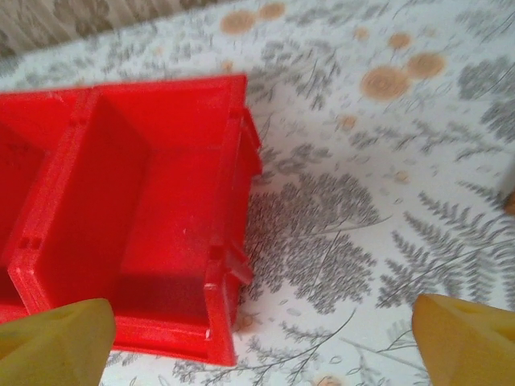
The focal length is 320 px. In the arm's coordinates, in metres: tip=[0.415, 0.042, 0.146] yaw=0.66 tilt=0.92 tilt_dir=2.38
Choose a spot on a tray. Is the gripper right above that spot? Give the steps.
Tray: pixel (161, 334)
Spot straight below the gripper: (300, 332)
Error right in the image ≈ -0.079 m
Error up in the image ≈ -0.001 m
Image right, in the arm's axes = (cos(yaw), sin(yaw)) = (cos(0.66), sin(0.66)) = (0.790, 0.613)
Image up, in the arm's axes = (-sin(yaw), cos(yaw)) = (-0.613, 0.790)
Move = error right × image right + error up × image up = -0.079 × (0.790, 0.613) + (-0.001) × (-0.613, 0.790) = (-0.062, -0.049) m
New position = tip + move = (0.415, 0.042) + (-0.062, -0.049) = (0.353, -0.007) m
Distance to move = √((-0.062)² + (-0.049)²) = 0.079 m
Lined up (within 0.02 m)? 0.079 ≥ 0.02, so no
